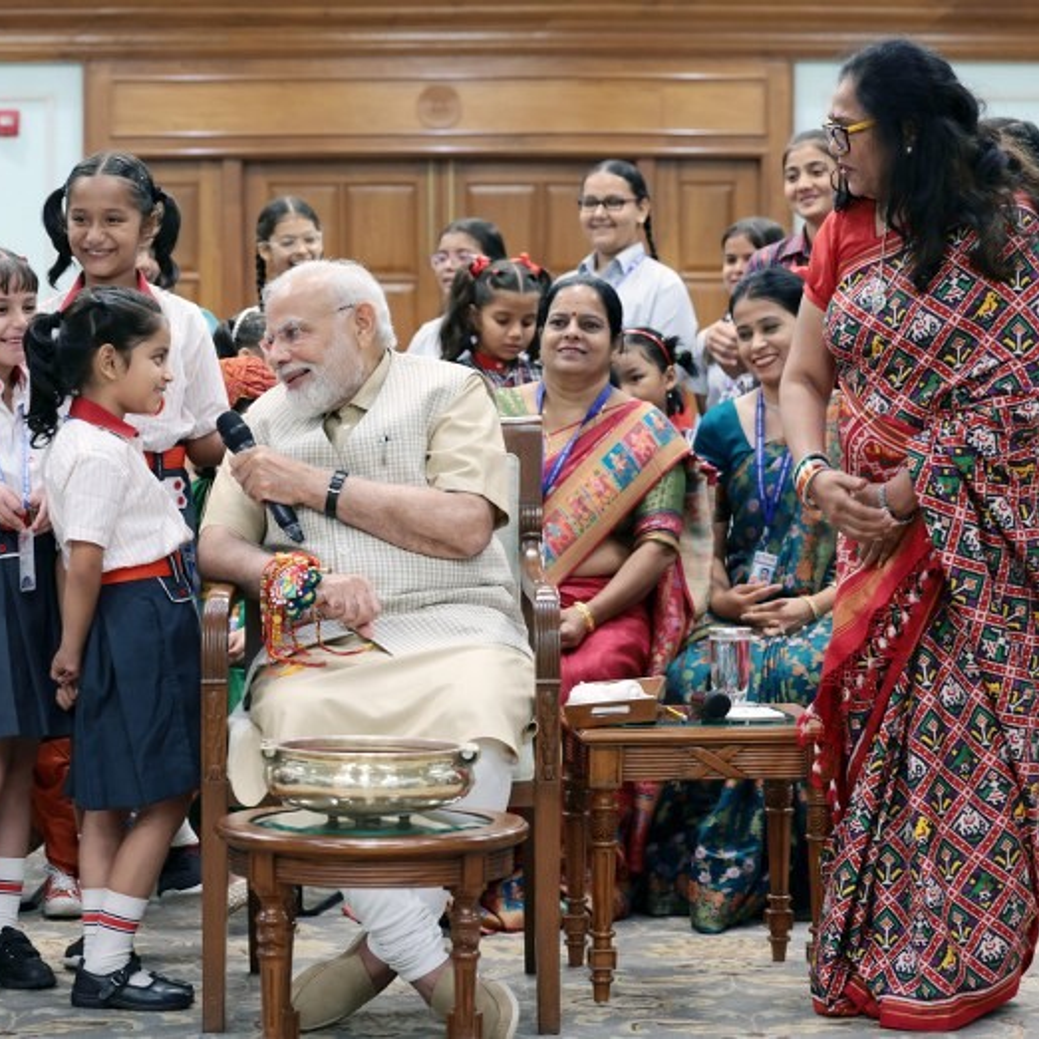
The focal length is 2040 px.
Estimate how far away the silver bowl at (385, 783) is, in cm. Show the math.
Opposite edges: (269, 777), (473, 777)
Physical size ≈ 30.0 cm
Apparent size = 473 − 269 = 204 px
Depth = focal length × physical size ÷ apparent size = 2040 × 30.0 ÷ 204 = 300.0 cm
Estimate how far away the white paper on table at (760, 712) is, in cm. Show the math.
Opposite edges: (726, 715), (788, 715)
Physical size ≈ 11.8 cm
Apparent size = 788 − 726 = 62 px
Depth = focal length × physical size ÷ apparent size = 2040 × 11.8 ÷ 62 = 388.3 cm
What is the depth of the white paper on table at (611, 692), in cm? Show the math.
Opposite edges: (566, 698), (656, 692)
Physical size ≈ 17.1 cm
Apparent size = √((656 − 566)² + (698 − 692)²) = 90 px
Depth = focal length × physical size ÷ apparent size = 2040 × 17.1 ÷ 90 = 387.6 cm
